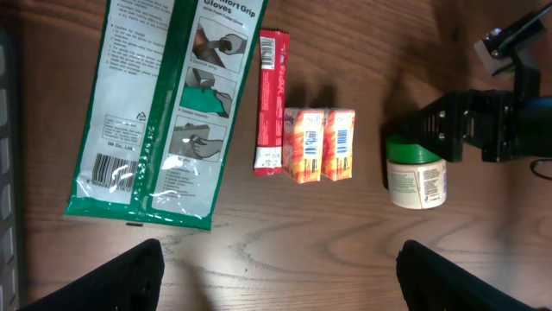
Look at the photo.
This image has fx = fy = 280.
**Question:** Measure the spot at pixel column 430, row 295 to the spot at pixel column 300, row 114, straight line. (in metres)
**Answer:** 0.213

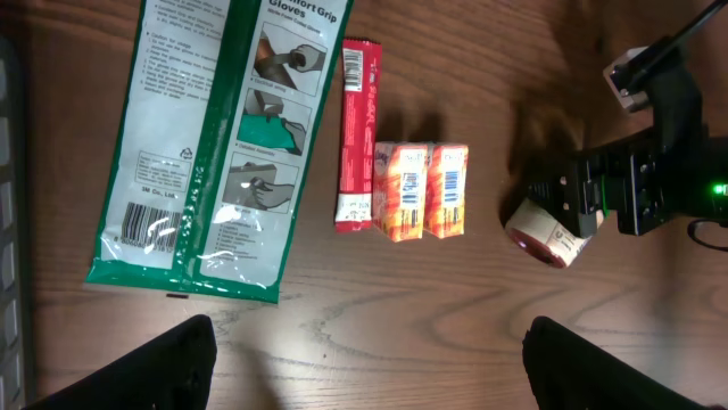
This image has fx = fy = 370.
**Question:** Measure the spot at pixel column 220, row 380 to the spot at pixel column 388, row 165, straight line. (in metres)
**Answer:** 0.238

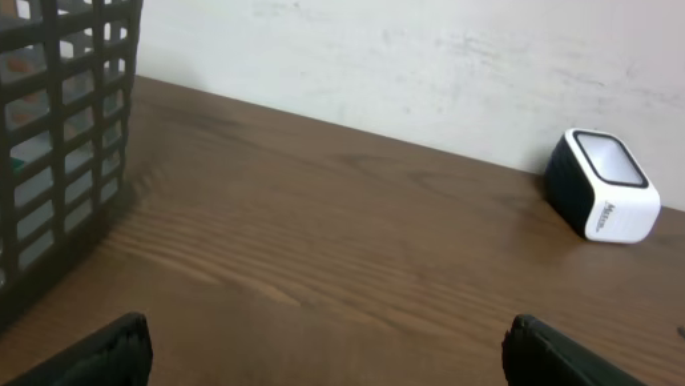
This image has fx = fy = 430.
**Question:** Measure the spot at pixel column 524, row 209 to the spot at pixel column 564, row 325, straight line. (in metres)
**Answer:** 0.183

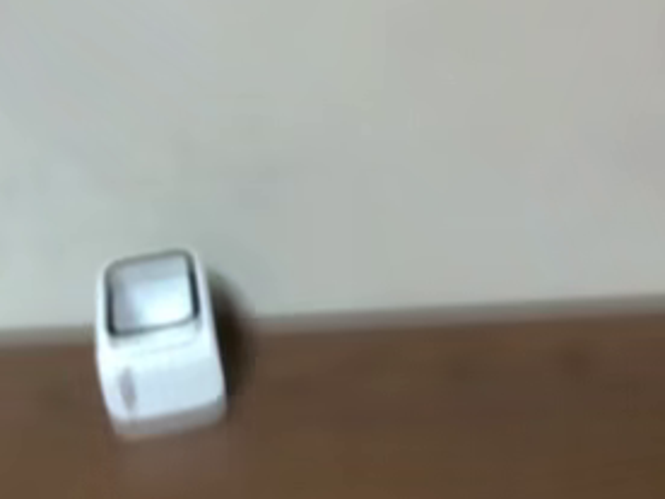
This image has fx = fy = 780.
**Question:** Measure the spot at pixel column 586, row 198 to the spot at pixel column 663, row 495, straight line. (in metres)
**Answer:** 0.254

